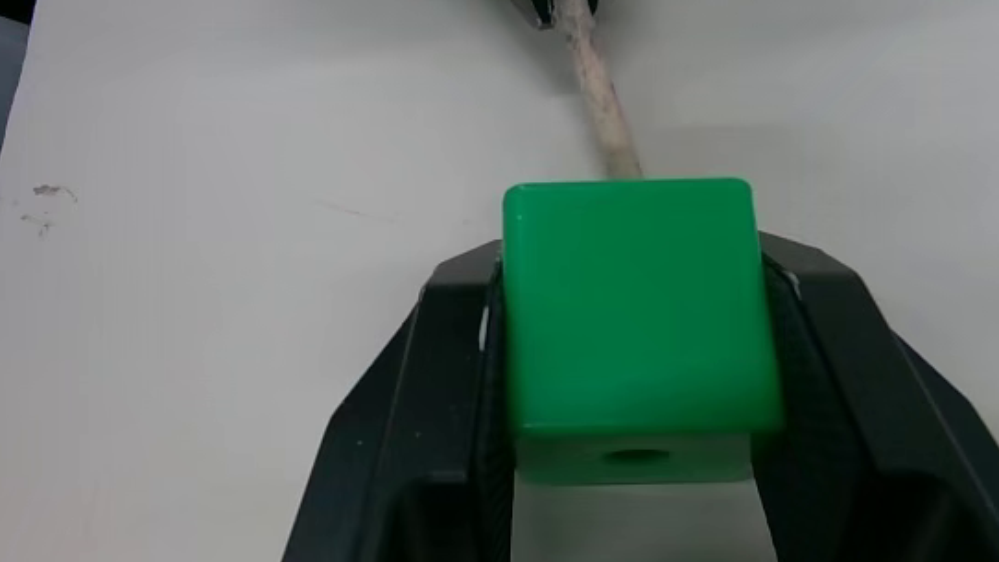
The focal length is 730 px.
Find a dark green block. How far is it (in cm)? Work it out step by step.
Pixel: (636, 321)
Opposite edges: (507, 335), (771, 327)
Size in the image = √((771 - 507)² + (335 - 327)²) = 264 px
Actual size ≈ 2.7 cm
Depth = focal length × actual size / size in the image = 730 × 2.7 / 264 = 7.5 cm
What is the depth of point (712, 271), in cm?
7.4
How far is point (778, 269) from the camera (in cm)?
7.6
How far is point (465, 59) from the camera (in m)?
0.120
